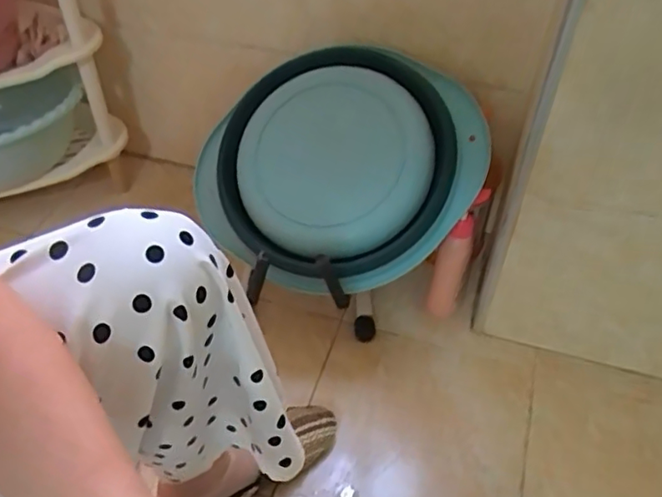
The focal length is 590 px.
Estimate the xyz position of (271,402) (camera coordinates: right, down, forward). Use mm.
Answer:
(-49, 125, 482)

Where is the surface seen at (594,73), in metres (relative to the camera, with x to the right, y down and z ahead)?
(0.270, -0.180, 0.616)

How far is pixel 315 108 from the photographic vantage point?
0.866 meters

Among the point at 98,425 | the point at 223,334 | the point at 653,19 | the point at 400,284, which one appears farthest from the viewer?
the point at 400,284

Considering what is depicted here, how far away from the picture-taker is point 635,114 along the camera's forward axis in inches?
24.79

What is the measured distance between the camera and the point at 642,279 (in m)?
0.784

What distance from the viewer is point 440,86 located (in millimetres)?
827

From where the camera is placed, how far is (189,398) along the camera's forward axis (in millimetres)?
449

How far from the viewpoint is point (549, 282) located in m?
0.847

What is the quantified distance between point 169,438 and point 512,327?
23.75 inches

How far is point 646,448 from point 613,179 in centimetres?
38.5

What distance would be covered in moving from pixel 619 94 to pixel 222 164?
0.526m

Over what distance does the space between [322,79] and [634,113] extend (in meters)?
0.417

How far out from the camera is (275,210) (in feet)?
2.758

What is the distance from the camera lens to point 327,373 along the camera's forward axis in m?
0.880

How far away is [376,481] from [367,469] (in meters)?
0.019

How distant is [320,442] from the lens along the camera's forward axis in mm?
784

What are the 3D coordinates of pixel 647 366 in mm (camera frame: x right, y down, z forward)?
(460, 171, 878)

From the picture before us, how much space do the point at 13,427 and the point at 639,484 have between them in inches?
29.75

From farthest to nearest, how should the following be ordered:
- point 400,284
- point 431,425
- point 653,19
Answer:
1. point 400,284
2. point 431,425
3. point 653,19

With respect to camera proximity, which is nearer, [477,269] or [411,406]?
[411,406]

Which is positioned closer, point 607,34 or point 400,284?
point 607,34

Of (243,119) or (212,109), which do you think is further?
(212,109)
